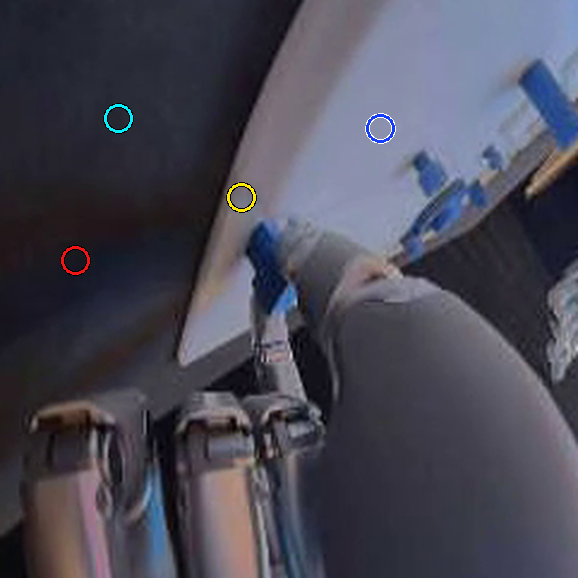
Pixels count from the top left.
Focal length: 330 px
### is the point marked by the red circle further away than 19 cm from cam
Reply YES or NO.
NO

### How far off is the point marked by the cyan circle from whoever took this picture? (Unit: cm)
7.1 cm

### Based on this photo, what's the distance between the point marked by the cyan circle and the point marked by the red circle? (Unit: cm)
4.1 cm

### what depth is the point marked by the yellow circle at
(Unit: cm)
11.0 cm

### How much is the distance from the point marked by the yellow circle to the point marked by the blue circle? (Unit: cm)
5.0 cm

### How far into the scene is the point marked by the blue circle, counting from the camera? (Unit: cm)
10.4 cm

